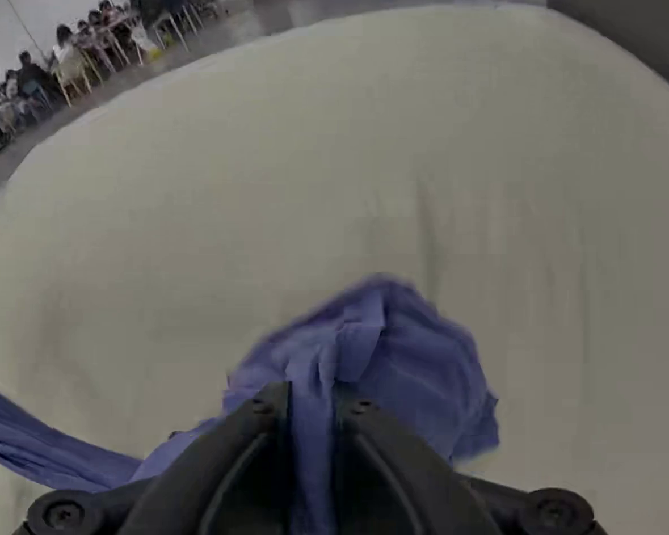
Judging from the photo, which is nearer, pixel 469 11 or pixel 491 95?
pixel 491 95

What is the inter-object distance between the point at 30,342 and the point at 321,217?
431mm

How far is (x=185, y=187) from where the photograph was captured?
392 mm

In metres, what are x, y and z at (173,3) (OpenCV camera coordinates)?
(-2.102, -3.589, 3.010)

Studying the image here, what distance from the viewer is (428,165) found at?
0.321m

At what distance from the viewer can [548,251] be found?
0.243m

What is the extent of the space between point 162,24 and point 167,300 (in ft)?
16.150

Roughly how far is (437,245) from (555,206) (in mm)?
130

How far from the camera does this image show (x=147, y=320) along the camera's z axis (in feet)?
0.953

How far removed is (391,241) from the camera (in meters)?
0.281

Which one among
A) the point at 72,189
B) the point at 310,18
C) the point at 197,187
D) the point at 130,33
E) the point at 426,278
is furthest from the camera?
the point at 130,33

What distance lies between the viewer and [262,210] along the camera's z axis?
0.333 meters

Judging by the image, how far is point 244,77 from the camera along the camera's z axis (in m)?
0.578

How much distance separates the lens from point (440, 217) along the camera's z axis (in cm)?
28.4

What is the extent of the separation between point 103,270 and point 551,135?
1.907 feet

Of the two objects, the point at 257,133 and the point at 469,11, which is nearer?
the point at 257,133

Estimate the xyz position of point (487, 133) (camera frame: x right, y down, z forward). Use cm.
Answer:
(18.4, -15.6, 33.5)

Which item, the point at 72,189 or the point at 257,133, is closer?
the point at 257,133

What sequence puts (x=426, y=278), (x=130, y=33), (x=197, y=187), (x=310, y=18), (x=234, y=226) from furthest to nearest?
1. (x=130, y=33)
2. (x=310, y=18)
3. (x=197, y=187)
4. (x=234, y=226)
5. (x=426, y=278)

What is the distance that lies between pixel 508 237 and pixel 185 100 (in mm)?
669

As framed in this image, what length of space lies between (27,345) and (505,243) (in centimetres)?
58.7

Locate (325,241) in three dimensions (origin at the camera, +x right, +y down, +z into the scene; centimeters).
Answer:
(-0.8, -2.3, 29.4)

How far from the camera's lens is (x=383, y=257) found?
275 millimetres
